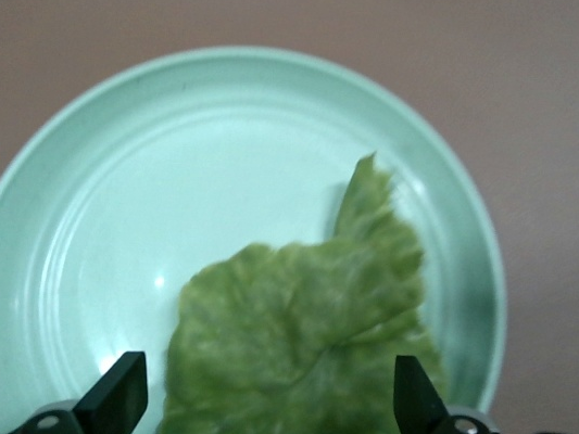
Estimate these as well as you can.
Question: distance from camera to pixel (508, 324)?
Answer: 7.5 inches

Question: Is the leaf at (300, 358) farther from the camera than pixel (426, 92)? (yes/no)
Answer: no

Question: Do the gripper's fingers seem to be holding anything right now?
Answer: The black fingers are open and don't appear to be gripping anything, though the bottom of the view is cut off.

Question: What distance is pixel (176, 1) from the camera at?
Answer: 9.2 inches

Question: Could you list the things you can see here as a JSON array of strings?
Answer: ["pale green plate", "green lettuce leaf", "black gripper fingers", "brown surface"]

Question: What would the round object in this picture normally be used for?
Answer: It is a plate, normally used for serving or holding food.

